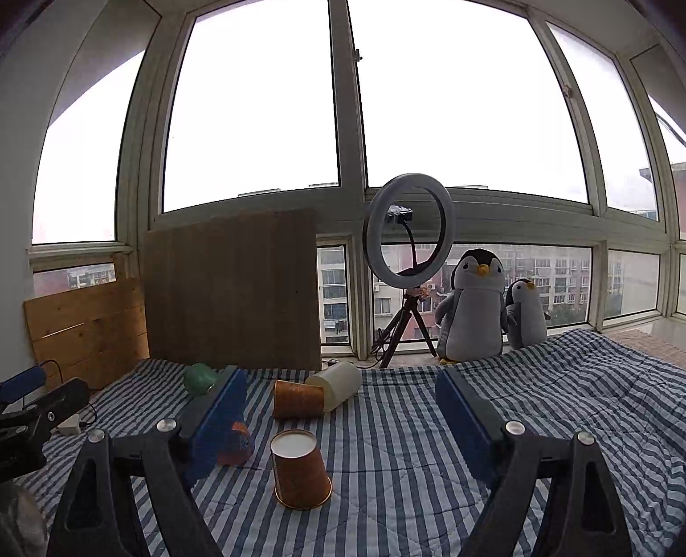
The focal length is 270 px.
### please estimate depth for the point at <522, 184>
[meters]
It's about 0.710 m away.

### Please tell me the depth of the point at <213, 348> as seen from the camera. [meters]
Roughly 0.661 m.

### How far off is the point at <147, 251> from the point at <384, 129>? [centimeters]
80.4 cm or so.

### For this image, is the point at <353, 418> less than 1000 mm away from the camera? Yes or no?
yes

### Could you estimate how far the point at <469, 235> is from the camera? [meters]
Roughly 0.685 m.

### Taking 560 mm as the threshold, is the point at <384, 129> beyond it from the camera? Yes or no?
yes

